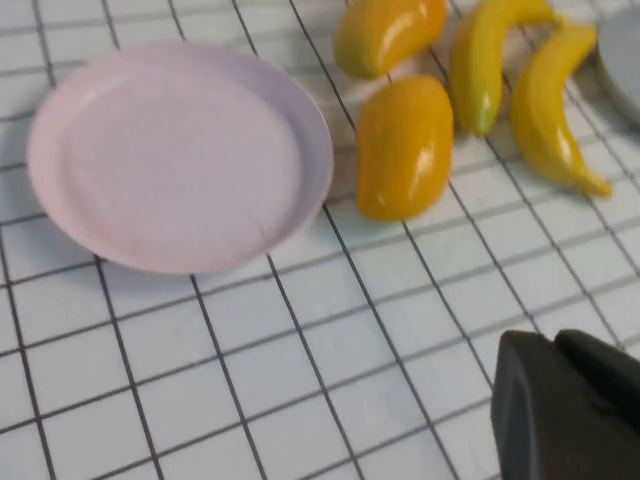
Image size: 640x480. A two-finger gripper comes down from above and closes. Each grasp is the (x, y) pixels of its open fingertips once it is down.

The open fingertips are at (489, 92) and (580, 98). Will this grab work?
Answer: No

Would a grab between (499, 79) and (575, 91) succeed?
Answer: Yes

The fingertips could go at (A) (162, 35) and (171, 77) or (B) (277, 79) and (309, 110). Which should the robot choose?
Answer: A

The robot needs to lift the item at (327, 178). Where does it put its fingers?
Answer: [[256, 222], [281, 276]]

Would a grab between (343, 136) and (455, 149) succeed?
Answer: Yes

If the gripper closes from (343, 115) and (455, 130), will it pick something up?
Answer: Yes

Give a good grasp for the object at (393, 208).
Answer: [[341, 146], [459, 162]]

